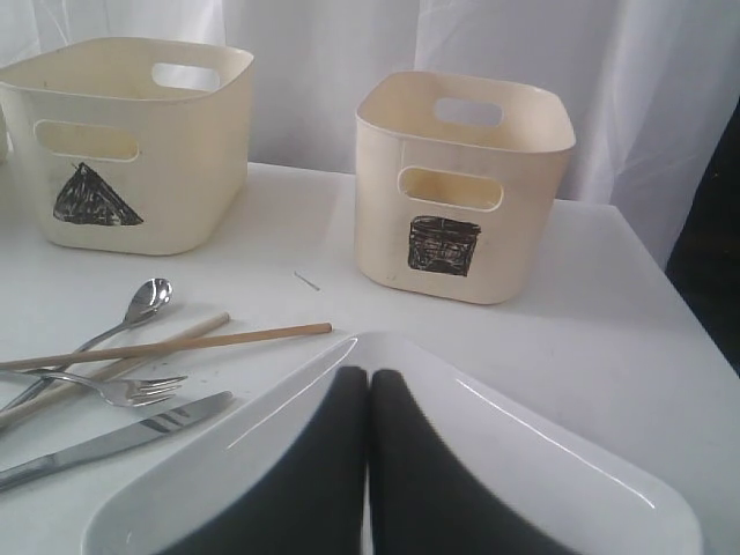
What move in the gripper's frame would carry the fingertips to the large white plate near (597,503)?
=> 12.6 centimetres to the right, 16.4 centimetres down and 14.2 centimetres forward.
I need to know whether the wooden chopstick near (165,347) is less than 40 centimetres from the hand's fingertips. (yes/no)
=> Yes.
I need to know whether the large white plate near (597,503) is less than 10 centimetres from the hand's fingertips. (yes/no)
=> No.
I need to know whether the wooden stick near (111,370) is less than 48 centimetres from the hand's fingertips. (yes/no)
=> Yes.
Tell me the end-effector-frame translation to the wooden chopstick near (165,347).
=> 13.9 centimetres to the left, 13.0 centimetres down and 25.4 centimetres forward.
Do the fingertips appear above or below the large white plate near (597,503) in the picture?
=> Above.
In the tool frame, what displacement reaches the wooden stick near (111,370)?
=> 16.9 centimetres to the left, 13.5 centimetres down and 23.3 centimetres forward.
